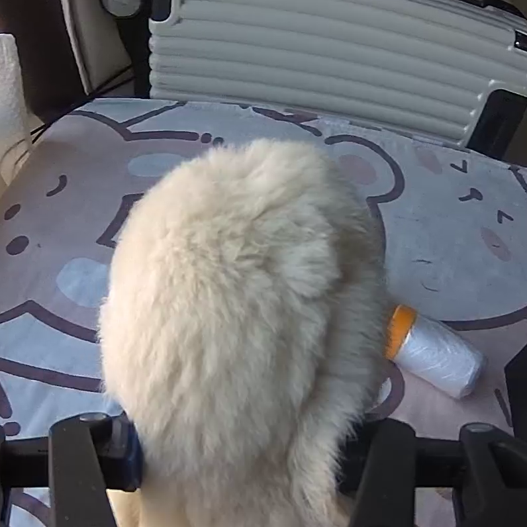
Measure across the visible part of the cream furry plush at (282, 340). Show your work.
Actual size ~ 7.0 cm
Endpoints: (99, 346), (386, 338)
Size in the image = sqrt((386 - 99)**2 + (346 - 338)**2) = 287 px
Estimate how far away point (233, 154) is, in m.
0.14
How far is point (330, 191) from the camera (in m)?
0.12
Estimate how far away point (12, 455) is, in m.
0.09
